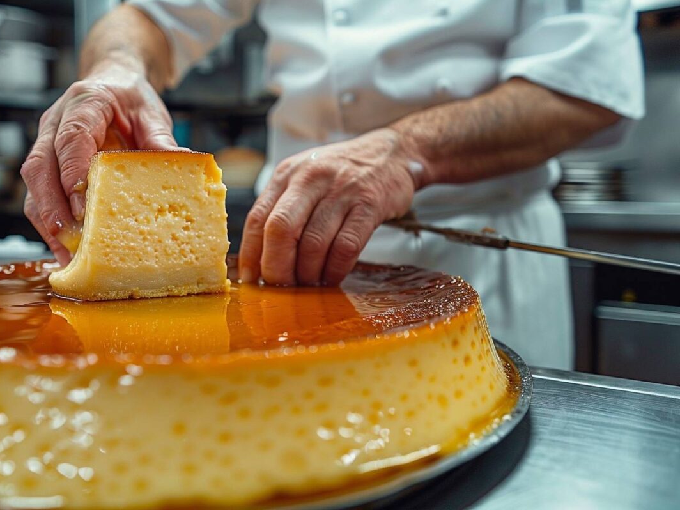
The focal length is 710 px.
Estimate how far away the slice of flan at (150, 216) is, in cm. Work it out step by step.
Edges: (48, 281), (229, 281)
Real size ≈ 23.4 cm
Size in the image = 229 - 48 = 181 px
Depth = focal length × real size / size in the image = 710 × 23.4 / 181 = 91.8 cm
